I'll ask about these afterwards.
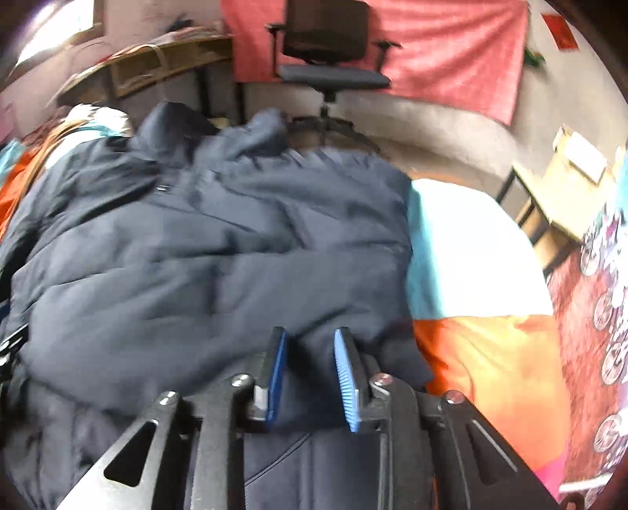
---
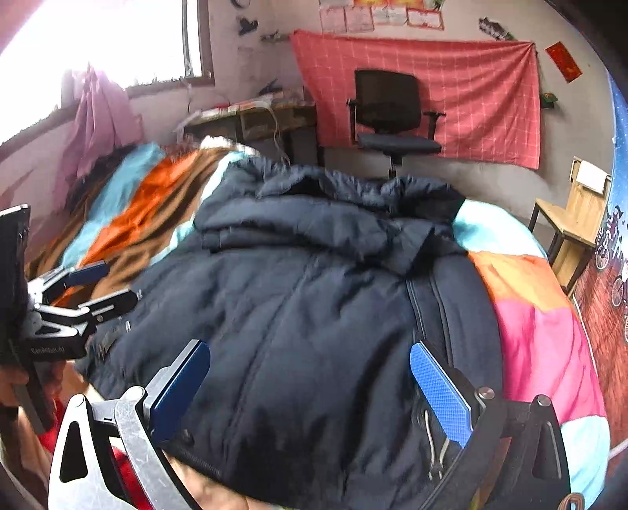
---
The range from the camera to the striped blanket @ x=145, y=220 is 0.510 metres.
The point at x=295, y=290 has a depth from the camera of 0.235 metres.
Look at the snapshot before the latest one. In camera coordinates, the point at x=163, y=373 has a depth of 0.103 metres.
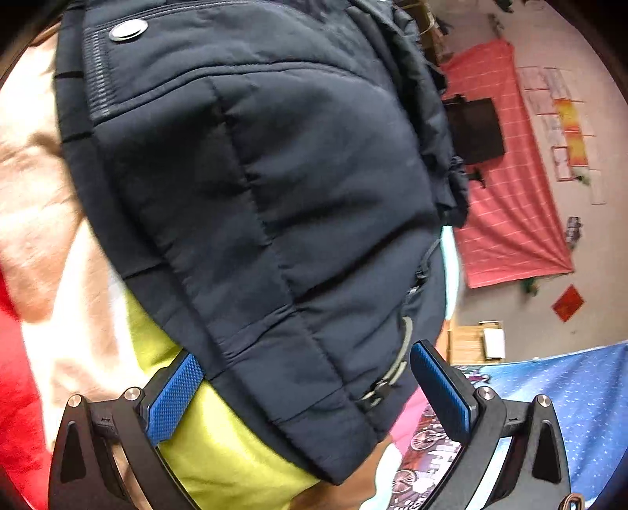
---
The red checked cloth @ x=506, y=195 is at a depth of 1.334 metres.
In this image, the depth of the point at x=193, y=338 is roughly 0.088 metres.
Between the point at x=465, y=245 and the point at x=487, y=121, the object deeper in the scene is the point at x=465, y=245.
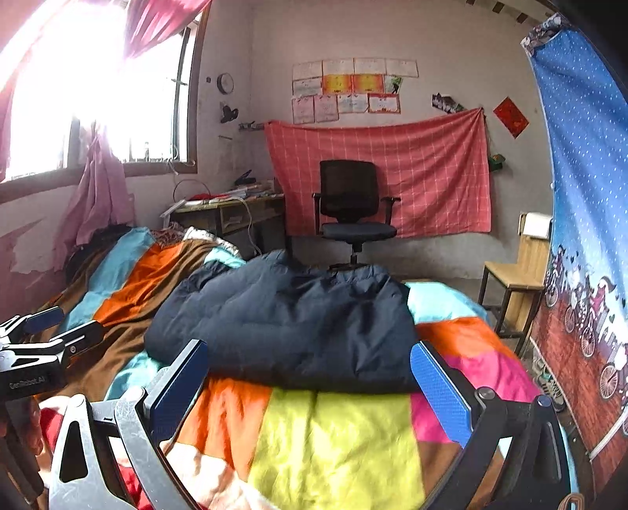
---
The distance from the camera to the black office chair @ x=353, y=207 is 1.780 metres.
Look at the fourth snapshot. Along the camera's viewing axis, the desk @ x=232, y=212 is 1.218 metres out.
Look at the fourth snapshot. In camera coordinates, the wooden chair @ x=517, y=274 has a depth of 0.868 metres.
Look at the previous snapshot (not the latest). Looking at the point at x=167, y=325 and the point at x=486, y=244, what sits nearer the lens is the point at x=167, y=325.
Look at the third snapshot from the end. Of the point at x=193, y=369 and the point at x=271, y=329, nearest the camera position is the point at x=193, y=369.
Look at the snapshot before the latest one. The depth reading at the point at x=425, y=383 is 0.093 metres.
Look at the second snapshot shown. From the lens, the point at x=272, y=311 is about 0.215 metres away.
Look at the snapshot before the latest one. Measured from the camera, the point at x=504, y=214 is 1.405 metres away.
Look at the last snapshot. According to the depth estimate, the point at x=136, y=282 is 0.675 metres from the camera.
